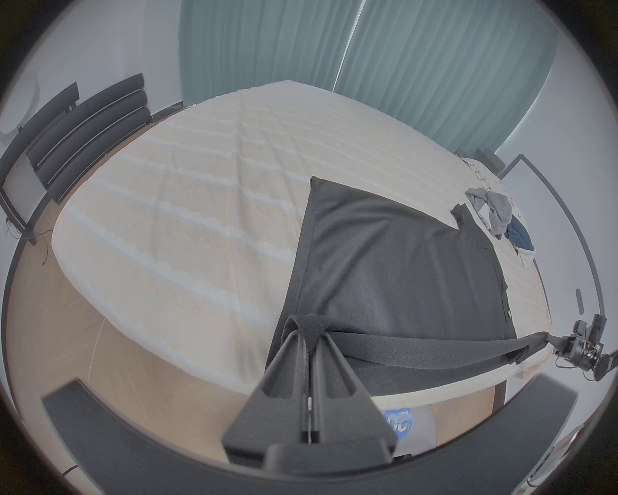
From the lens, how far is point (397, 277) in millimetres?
218

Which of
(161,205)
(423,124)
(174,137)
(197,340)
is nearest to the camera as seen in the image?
(197,340)

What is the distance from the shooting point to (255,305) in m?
0.161

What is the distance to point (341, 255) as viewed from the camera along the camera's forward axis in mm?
213

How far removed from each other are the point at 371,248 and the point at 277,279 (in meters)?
0.137

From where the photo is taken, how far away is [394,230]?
0.264 metres

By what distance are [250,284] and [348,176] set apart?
27.7 cm

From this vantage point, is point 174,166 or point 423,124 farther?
point 423,124

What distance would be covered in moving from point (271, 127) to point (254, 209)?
293mm

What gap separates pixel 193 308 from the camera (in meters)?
0.144

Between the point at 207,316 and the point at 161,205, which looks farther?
the point at 161,205

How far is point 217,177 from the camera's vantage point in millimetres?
238

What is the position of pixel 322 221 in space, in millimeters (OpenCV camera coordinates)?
(20, -37, 235)

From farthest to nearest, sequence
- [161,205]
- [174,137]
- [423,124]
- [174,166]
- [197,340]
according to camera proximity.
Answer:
1. [423,124]
2. [174,137]
3. [174,166]
4. [161,205]
5. [197,340]

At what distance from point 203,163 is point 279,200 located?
0.544 feet

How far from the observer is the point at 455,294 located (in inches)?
9.02

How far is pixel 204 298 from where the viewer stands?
0.498 ft

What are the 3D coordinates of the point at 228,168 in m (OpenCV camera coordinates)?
(-0.137, -0.136, 0.254)

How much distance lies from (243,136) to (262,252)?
0.974 ft

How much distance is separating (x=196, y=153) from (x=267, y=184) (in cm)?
17.2

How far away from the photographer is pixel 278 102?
1.679 feet

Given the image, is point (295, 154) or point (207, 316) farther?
point (295, 154)

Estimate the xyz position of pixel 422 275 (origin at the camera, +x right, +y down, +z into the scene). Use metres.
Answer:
(0.182, 0.045, 0.232)
